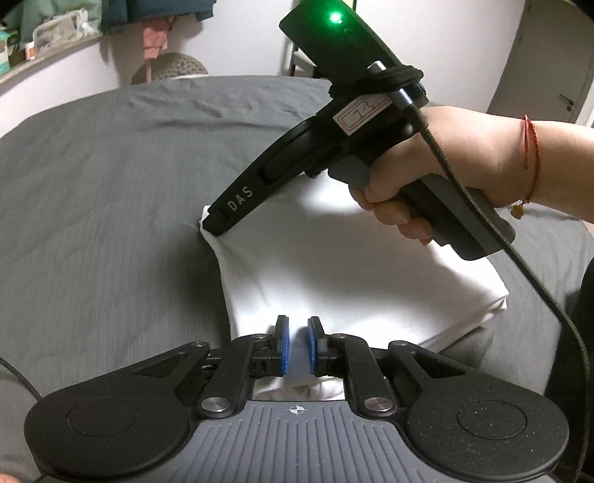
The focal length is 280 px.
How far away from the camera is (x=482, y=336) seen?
0.203m

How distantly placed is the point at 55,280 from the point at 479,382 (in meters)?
0.281

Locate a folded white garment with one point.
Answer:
(334, 260)

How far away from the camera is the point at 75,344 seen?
0.486ft

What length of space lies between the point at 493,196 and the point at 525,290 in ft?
0.688

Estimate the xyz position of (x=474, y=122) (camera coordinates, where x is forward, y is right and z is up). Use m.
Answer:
(0.118, 0.100, 0.077)

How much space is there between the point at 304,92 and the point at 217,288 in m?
0.516

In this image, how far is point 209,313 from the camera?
0.187 m

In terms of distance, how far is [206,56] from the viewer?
133.6 cm

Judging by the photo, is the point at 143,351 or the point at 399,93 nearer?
the point at 399,93

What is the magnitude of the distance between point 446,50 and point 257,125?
2.306 meters

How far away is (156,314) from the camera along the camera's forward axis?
0.178 meters

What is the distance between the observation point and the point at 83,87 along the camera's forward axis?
73.9 cm

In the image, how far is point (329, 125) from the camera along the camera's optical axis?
134mm

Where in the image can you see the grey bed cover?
[92,185]

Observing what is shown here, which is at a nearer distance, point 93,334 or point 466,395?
point 466,395

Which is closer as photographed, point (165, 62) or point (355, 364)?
point (355, 364)

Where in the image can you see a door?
[549, 55]

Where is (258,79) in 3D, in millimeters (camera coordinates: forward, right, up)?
(560, -86, 429)

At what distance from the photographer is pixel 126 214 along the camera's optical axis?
0.765 ft
